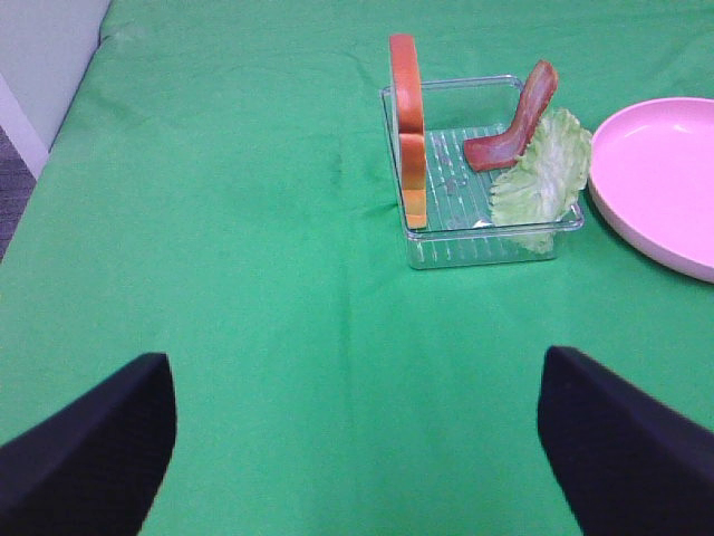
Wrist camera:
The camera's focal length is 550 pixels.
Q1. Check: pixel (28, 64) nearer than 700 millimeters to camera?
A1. yep

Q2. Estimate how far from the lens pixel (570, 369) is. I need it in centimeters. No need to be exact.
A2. 11 centimeters.

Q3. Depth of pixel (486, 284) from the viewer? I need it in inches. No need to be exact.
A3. 17 inches, roughly.

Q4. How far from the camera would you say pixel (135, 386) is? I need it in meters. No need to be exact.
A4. Its depth is about 0.10 meters.

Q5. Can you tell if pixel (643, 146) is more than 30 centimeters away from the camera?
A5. yep

